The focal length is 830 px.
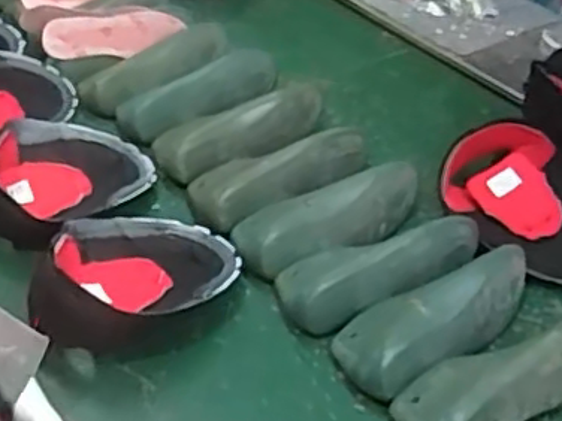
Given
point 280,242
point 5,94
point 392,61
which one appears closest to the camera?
point 280,242

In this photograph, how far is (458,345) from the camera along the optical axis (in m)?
0.84

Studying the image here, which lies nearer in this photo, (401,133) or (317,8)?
(401,133)

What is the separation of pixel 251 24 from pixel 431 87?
33.3cm

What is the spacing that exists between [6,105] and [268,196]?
0.43 m

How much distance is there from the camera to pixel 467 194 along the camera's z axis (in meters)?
1.07

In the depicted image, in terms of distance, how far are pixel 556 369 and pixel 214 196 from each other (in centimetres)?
42.9

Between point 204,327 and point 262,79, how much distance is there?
1.324ft

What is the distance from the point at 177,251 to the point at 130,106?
257 millimetres

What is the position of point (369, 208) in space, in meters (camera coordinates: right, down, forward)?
(0.102, -0.003, 0.966)

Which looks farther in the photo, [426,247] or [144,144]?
[144,144]

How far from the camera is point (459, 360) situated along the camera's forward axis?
832 millimetres

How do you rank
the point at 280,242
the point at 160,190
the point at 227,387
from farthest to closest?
the point at 160,190 → the point at 280,242 → the point at 227,387

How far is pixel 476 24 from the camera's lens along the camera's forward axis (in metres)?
1.39

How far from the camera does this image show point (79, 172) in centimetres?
102.3

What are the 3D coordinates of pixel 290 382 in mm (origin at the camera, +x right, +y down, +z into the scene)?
(9, 173, 841)

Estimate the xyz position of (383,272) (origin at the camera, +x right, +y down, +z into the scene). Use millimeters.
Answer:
(108, 65, 889)

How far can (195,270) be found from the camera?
961mm

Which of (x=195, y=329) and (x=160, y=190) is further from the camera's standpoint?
(x=160, y=190)

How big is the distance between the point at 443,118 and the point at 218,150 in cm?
35.9

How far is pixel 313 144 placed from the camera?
103.1 centimetres

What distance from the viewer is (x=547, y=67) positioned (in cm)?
126.2

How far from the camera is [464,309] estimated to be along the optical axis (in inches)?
33.42
